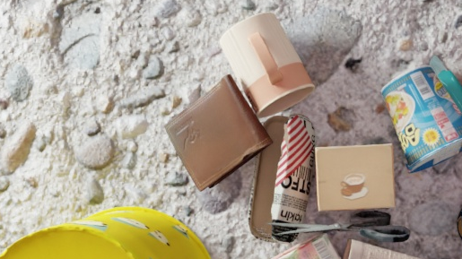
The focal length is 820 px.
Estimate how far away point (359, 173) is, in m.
0.976
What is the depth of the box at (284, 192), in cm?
103.8
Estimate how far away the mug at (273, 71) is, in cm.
100.5
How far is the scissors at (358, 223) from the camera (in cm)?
99.6
